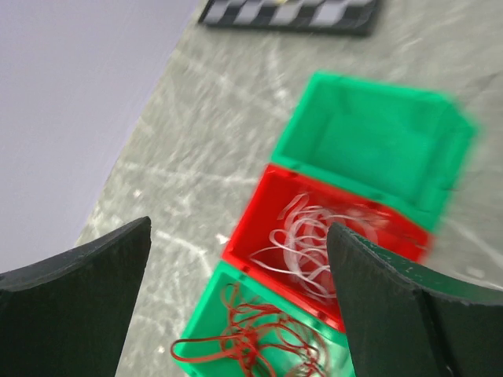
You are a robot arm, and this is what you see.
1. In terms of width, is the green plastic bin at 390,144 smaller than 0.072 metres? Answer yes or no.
no
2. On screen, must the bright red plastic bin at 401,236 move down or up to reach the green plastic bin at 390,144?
up
